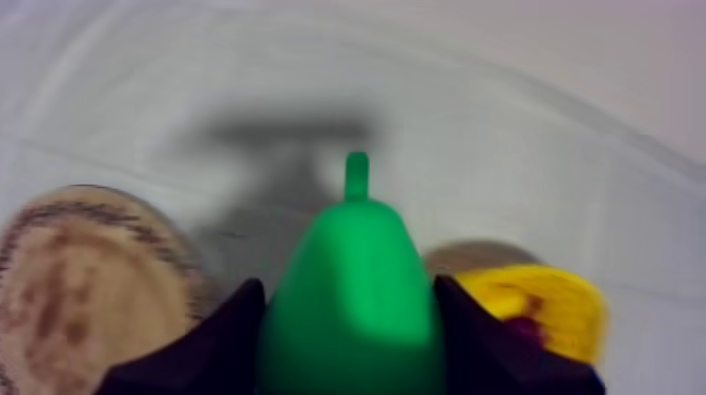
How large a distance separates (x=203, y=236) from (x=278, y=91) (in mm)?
156

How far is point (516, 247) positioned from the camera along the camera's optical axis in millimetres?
418

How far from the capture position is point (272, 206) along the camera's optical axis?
37.4 cm

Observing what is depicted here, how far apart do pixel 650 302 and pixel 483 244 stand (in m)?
0.301

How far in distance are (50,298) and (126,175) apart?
0.515ft

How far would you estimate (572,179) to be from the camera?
0.441m

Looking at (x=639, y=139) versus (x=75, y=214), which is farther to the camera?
(x=639, y=139)

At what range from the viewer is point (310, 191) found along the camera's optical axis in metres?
0.381

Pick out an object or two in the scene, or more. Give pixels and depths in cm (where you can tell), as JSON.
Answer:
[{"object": "green pear", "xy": [355, 268]}, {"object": "yellow basket", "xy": [562, 300], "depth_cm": 35.5}, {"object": "round wooden board", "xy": [73, 279], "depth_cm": 32.6}]

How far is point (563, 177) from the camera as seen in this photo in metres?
0.438

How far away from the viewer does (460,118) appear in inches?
16.40

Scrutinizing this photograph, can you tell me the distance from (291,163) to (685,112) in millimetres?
487

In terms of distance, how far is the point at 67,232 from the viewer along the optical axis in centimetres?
32.8

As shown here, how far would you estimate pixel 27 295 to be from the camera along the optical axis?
31.3 centimetres

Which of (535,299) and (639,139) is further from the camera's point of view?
(639,139)

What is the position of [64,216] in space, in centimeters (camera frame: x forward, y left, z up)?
(32.7, 29.9, -1.8)

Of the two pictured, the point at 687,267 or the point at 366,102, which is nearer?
the point at 366,102

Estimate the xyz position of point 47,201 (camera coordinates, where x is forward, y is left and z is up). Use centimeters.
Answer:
(32.4, 32.2, -0.2)
